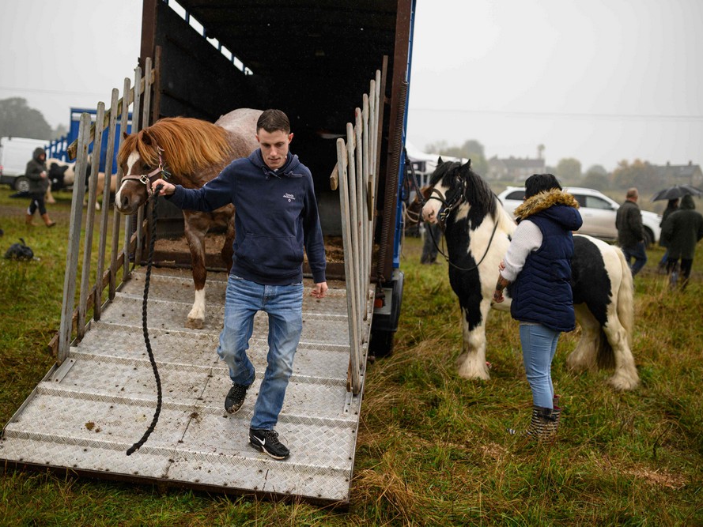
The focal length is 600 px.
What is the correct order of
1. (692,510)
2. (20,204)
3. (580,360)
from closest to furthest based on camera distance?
(692,510), (580,360), (20,204)

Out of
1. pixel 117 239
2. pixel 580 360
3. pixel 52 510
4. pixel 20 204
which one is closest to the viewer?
pixel 52 510

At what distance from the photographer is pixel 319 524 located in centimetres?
274

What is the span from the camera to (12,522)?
2589 mm

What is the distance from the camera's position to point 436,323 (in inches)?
264

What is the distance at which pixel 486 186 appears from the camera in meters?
5.20

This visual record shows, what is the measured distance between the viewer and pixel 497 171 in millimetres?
65538

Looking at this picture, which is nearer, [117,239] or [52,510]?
[52,510]

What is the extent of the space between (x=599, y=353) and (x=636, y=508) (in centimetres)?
250

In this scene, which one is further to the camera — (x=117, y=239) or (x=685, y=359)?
(x=685, y=359)

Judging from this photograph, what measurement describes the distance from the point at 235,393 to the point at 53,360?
2.12m

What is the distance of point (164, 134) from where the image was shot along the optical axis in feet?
13.8

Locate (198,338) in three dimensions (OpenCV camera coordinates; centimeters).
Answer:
(-107, 53, 416)

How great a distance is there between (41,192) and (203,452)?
10.6 m

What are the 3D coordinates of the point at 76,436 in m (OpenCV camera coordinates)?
(-1.47, 0.92, 3.14)

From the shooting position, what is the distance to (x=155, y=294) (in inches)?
186

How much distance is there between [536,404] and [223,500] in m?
2.09

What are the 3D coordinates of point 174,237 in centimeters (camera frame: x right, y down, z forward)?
(-181, -27, 605)

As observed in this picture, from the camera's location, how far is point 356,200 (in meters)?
3.32

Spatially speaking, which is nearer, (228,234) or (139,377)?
(139,377)

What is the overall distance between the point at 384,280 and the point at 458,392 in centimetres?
107

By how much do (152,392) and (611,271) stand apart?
388 centimetres

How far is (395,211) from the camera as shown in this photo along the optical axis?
193 inches
